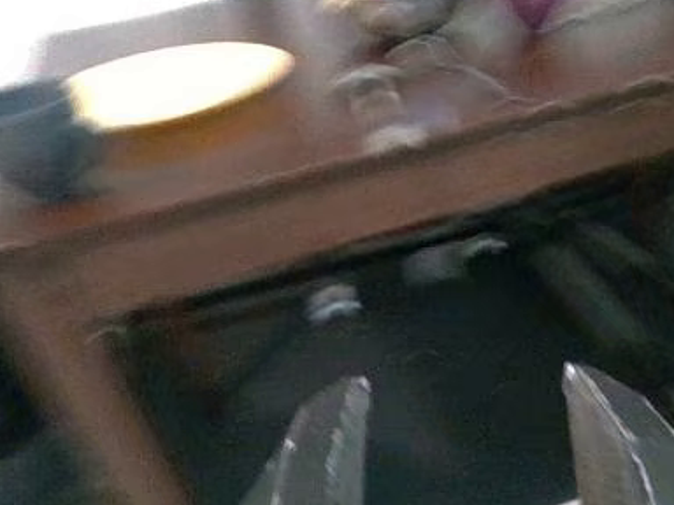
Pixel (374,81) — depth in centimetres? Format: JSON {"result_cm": 69}
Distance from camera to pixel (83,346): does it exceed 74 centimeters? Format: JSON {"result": false}
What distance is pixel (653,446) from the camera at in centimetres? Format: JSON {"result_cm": 8}
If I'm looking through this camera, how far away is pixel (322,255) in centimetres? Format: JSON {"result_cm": 58}
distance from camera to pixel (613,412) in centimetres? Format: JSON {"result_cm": 9}
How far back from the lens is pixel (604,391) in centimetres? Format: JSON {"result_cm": 9}
